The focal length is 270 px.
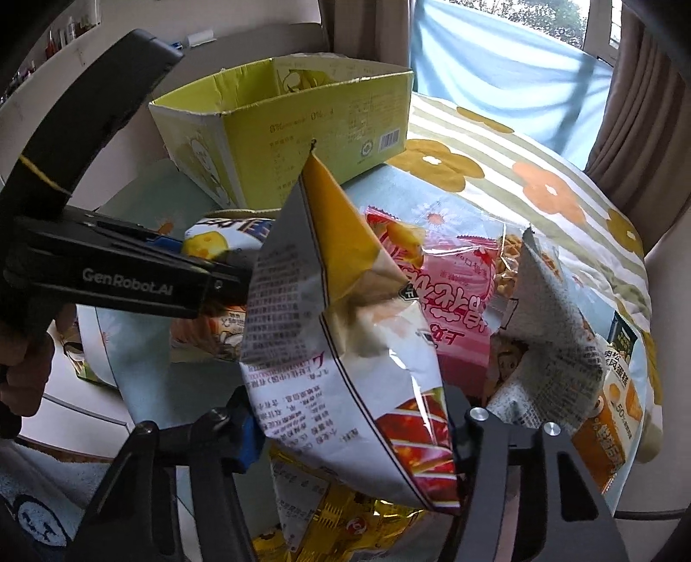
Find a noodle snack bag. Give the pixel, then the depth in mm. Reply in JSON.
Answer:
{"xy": [511, 259], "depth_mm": 193}

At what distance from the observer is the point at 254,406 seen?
0.082 meters

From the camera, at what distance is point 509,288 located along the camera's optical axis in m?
0.190

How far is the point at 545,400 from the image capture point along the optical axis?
3.34 inches

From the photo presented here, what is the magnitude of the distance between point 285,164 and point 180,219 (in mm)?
163

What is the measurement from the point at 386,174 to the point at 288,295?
26.1cm

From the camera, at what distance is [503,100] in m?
0.879

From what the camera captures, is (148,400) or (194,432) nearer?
(194,432)

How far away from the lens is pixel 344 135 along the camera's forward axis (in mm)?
219

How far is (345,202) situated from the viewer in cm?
7.9

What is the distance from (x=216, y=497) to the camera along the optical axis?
45 millimetres

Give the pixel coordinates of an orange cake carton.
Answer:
(613, 414)

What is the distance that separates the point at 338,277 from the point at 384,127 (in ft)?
0.810

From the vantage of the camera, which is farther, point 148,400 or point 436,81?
point 436,81

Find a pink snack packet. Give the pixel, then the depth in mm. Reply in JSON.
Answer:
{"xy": [449, 280], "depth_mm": 146}

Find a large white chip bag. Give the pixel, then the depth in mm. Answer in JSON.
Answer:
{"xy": [345, 346], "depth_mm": 82}

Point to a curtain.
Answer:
(626, 120)

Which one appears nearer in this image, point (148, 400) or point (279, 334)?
point (279, 334)

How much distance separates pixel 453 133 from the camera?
0.723 m

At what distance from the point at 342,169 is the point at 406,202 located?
7.5 centimetres

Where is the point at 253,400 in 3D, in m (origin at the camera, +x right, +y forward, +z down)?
(-0.032, 0.083, 0.037)

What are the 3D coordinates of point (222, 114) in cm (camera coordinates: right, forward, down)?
(-8.3, 13.3, -11.9)

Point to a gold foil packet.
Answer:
(345, 522)
